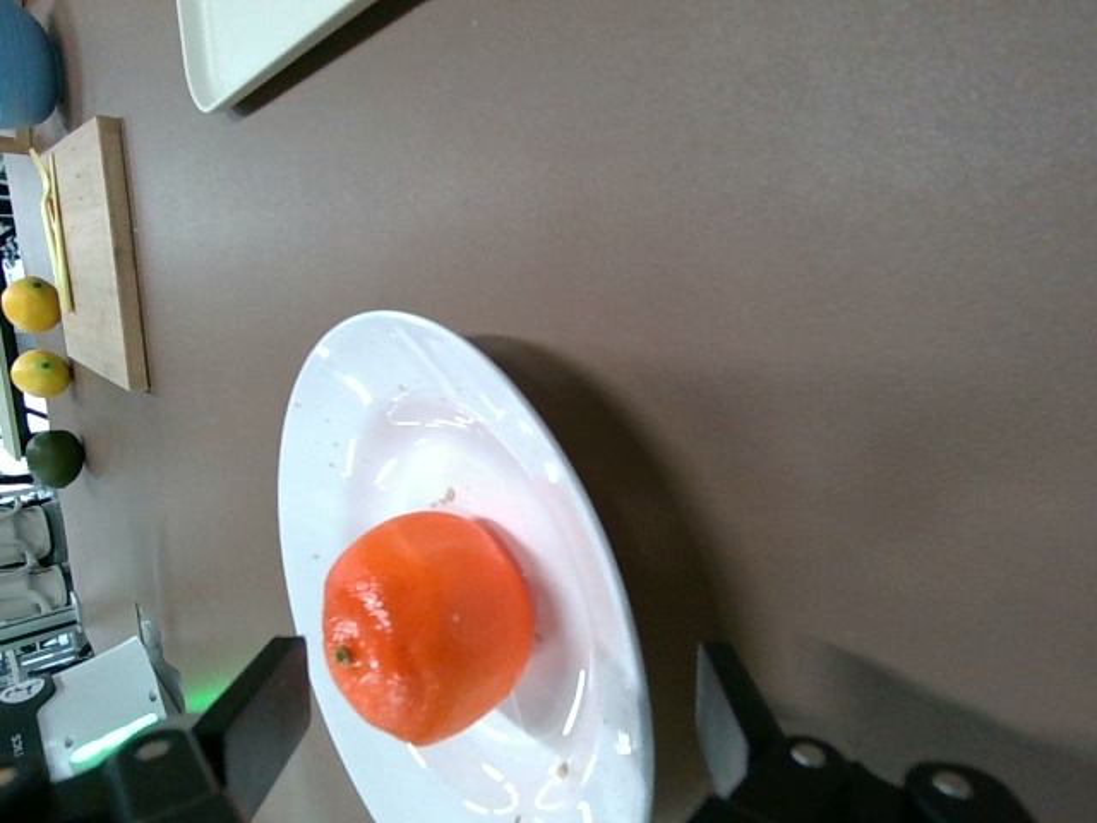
Q1. What does the orange at (429, 607) measure across? I need it in centimetres. Leave out the unit.
A1. 6.8

Q2. How long would a straight line from the orange at (429, 607) to the plate at (405, 420) be? I need it in centimetres. Leave out the unit.
A2. 8.8

Q3. The orange at (429, 607) is how far from the camera? I need it in centimetres. Leave out the unit.
A3. 20.2

